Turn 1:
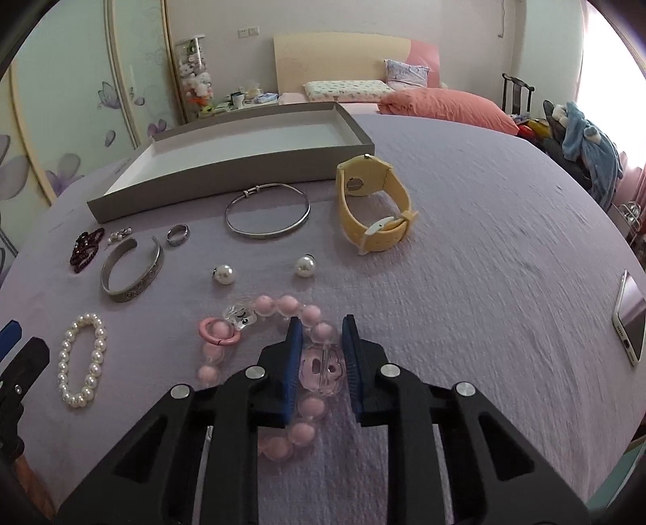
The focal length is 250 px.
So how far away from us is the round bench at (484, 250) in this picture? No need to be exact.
Approx. 163 mm
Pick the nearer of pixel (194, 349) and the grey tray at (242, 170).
Pixel (194, 349)
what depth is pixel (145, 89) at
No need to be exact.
Approx. 1041 mm
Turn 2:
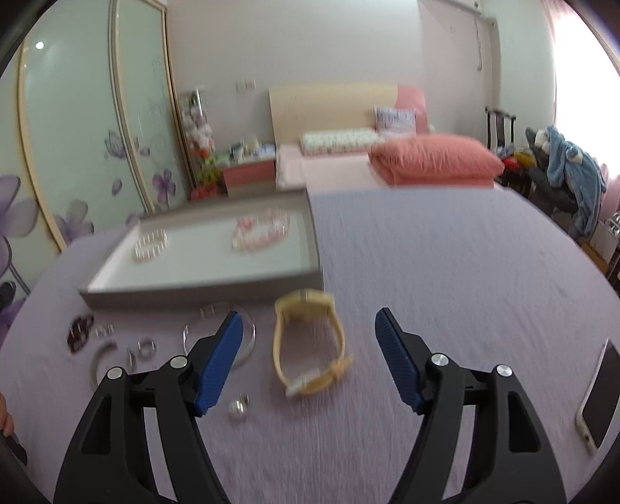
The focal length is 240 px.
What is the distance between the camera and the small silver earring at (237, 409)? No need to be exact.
Approx. 141 mm
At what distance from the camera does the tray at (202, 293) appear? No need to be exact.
Approx. 202 mm
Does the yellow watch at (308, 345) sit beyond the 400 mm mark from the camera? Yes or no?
No
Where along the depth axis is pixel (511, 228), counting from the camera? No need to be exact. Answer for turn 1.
Approx. 181 mm
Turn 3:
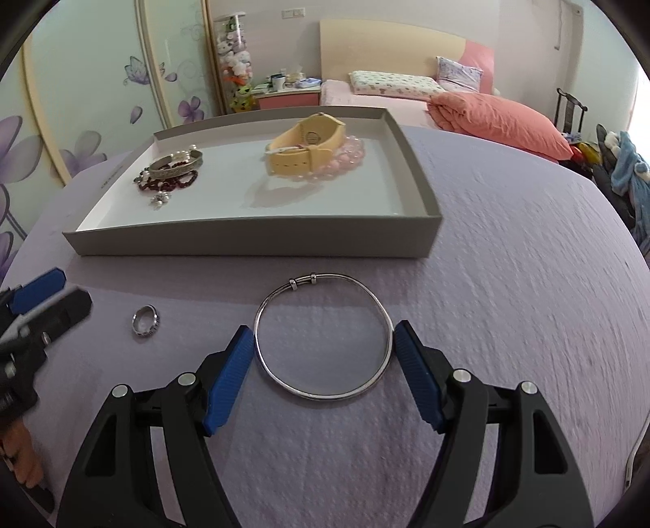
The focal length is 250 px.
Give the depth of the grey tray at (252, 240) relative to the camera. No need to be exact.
Approx. 142 mm
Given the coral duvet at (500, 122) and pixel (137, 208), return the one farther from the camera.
The coral duvet at (500, 122)
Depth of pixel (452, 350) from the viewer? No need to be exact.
Approx. 114 mm
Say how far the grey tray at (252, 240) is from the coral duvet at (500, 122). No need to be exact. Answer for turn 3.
Approx. 1144 mm
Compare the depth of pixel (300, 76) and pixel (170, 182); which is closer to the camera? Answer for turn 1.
Pixel (170, 182)
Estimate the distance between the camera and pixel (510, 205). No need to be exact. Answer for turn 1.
Approx. 206 mm
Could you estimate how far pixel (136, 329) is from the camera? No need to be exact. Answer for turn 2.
Approx. 202 mm
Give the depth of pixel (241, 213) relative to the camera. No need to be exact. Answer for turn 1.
Approx. 199 mm
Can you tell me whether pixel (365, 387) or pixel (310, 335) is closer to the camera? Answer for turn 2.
Pixel (365, 387)
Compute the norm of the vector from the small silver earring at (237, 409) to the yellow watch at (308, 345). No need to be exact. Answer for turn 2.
Approx. 78 mm
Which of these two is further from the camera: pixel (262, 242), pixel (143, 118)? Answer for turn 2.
Pixel (143, 118)
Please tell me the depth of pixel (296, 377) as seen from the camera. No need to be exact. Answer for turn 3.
Approx. 111 mm
